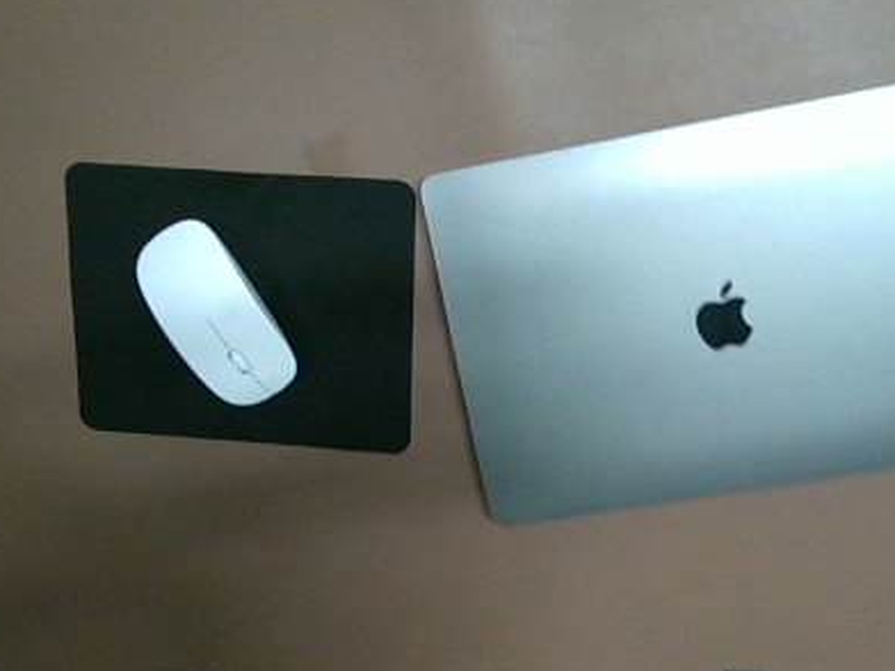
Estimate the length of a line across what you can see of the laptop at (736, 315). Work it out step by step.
Actual size ≈ 20.8 cm
Opposite edges: (701, 124), (769, 485)
Size in the image = √((769 - 701)² + (485 - 124)²) = 367 px
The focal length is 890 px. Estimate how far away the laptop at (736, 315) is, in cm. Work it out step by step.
Distance from the camera = focal length · actual size / size in the image = 890 · 20.8 / 367 = 50.4 cm
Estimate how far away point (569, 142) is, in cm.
48.2
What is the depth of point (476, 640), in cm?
55.6
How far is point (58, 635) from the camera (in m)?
0.579
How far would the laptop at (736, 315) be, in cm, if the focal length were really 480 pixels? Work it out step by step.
Distance from the camera = focal length · actual size / size in the image = 480 · 20.8 / 367 = 27.2 cm
